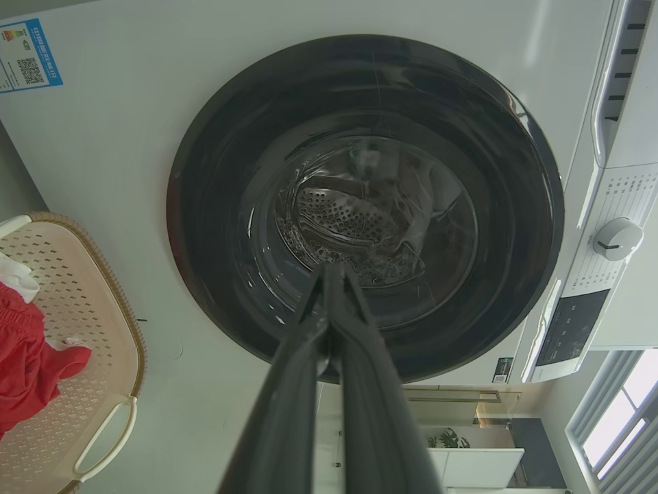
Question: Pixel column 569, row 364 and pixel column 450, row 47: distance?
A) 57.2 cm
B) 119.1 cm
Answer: A

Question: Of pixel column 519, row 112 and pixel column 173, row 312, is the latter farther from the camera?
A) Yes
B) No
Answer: A

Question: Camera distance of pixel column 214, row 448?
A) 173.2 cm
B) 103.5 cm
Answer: B

